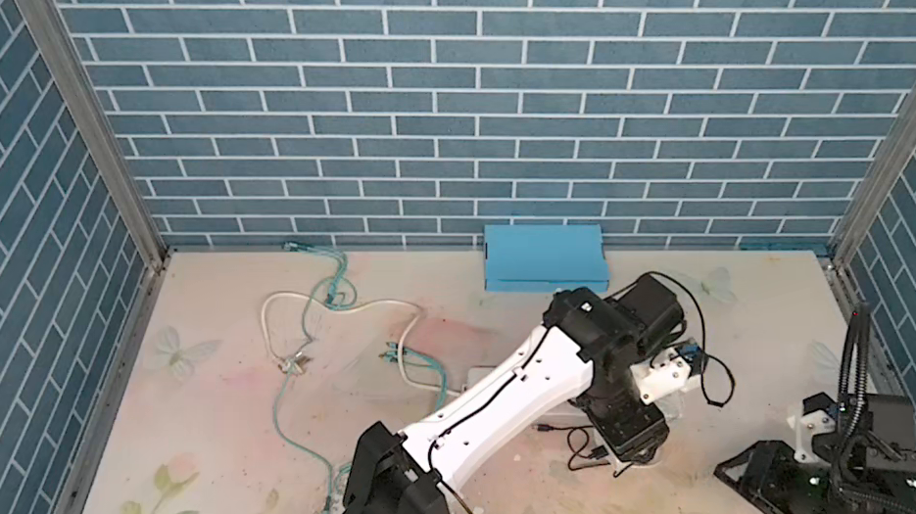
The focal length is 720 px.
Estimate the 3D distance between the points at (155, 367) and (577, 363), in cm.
73.0
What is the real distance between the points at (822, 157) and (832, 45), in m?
0.200
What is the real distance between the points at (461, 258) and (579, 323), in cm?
59.0
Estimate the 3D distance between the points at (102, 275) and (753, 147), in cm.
103.4
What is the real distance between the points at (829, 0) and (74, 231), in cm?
108.8
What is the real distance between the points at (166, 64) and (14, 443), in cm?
54.2
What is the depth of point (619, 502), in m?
0.948
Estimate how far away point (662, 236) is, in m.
1.268
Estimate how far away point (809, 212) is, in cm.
123.1
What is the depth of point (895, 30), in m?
0.978
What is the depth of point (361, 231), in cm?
125.5
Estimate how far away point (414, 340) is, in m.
1.105
